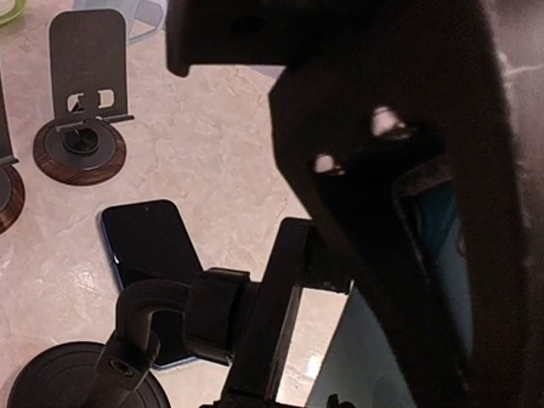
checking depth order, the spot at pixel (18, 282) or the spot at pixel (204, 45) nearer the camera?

Between the spot at pixel (204, 45) and the spot at pixel (18, 282), the nearer to the camera turns out to be the spot at pixel (204, 45).

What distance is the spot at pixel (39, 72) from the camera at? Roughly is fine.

Measured from the camera, the spot at pixel (39, 72) is 434 mm away.

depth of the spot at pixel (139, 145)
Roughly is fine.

The scene depth at the spot at pixel (139, 145) is 426 mm.

